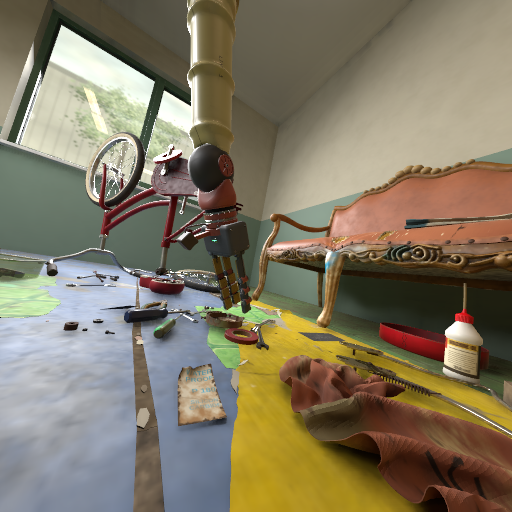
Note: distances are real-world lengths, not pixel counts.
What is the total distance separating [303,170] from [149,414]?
2491 mm

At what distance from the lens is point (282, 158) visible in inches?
107.97

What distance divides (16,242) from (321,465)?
257.9 centimetres

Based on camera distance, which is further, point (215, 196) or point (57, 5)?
point (57, 5)

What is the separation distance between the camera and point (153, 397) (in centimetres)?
21.9

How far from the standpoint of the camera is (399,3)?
1564 millimetres

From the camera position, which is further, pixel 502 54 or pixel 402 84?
pixel 402 84

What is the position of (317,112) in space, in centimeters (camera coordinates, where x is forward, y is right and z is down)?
(227.5, 74.6, -174.1)

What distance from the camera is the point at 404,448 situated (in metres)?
0.17

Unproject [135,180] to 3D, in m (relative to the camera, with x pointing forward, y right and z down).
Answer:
(1.074, -0.691, -0.433)

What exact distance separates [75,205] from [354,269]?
2.53 meters

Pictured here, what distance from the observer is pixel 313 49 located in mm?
1972

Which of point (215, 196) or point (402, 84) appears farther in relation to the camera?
point (402, 84)

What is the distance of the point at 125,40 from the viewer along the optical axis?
2.00 m

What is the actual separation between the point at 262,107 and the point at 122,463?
3.51 m

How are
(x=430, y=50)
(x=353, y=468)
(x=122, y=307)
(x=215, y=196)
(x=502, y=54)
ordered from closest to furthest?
(x=353, y=468) → (x=215, y=196) → (x=122, y=307) → (x=502, y=54) → (x=430, y=50)

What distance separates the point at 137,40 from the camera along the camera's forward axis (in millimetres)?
2057

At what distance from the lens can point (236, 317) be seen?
0.59m

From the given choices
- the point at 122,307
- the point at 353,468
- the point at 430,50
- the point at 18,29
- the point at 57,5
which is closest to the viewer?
the point at 353,468

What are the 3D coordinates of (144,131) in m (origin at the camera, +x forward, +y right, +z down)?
(2.166, -1.288, -1.439)

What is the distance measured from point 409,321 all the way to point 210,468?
4.484 feet

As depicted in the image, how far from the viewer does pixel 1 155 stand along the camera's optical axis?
1.57m

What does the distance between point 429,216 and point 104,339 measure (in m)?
1.45
